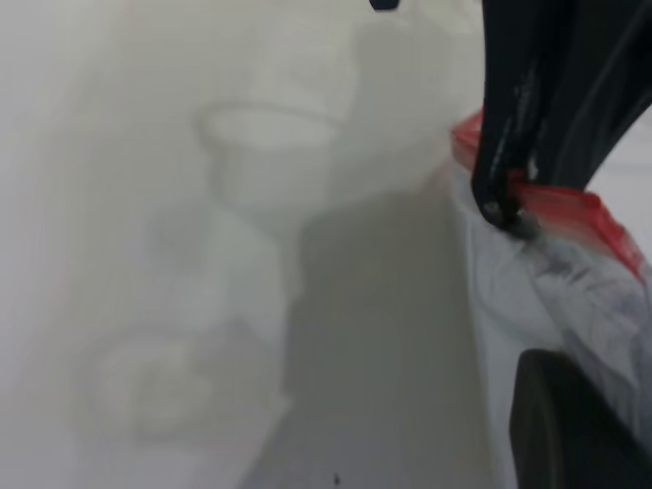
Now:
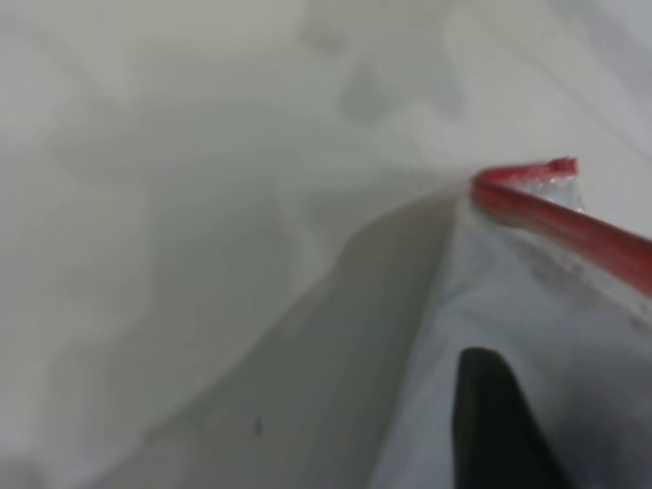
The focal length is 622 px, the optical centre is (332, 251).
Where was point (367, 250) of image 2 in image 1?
[383, 296]
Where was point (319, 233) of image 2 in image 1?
[338, 299]
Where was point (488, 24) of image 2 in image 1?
[426, 57]
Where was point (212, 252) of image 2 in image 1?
[255, 351]
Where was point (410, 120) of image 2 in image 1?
[384, 171]
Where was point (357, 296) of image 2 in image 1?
[388, 339]
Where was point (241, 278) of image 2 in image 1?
[286, 362]
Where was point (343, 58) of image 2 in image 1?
[310, 147]
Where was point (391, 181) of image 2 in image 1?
[385, 230]
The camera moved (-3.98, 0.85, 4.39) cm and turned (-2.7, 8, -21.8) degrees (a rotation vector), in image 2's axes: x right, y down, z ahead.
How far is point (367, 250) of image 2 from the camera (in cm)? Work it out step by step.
Match in image 1: (383, 296)
Lens distortion: small
Without the rotation = (383, 296) rotated by (2.7, -8, 21.8) degrees = (283, 267)
Disparity in x = 283 - 367 = -84 px
Pixels from centre = 283 - 332 = -49 px
Depth = (focal length · move right - pixels from centre · move ahead) / disparity = (622 · (-3.98) - (-49) · 4.39) / (-84) = (-2475.56 - (-215.11)) / (-84) = -2260.45 / (-84) = 26.9 cm
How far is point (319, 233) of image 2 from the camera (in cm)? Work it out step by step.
Match in image 1: (338, 299)
Lens distortion: small
Without the rotation = (338, 299) rotated by (2.7, -8, 21.8) degrees = (240, 253)
Disparity in x = 240 - 319 = -79 px
Pixels from centre = 240 - 332 = -92 px
Depth = (focal length · move right - pixels from centre · move ahead) / disparity = (622 · (-3.98) - (-92) · 4.39) / (-79) = (-2475.56 - (-403.88)) / (-79) = -2071.68 / (-79) = 26.2 cm
